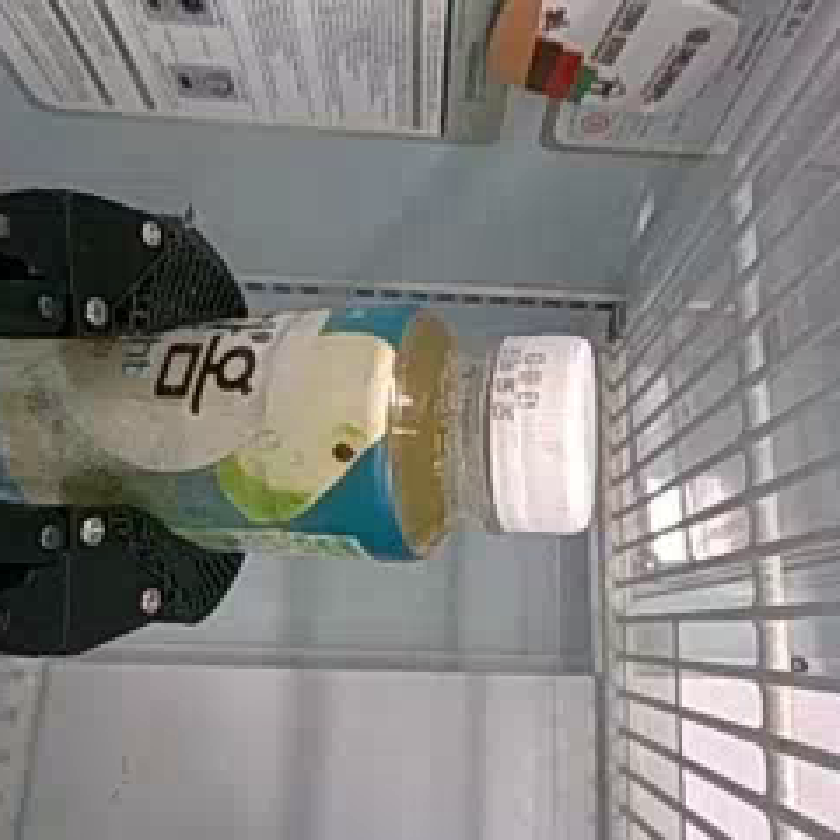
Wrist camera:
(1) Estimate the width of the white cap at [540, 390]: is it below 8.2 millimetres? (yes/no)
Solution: no
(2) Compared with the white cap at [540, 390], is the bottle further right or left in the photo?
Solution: left
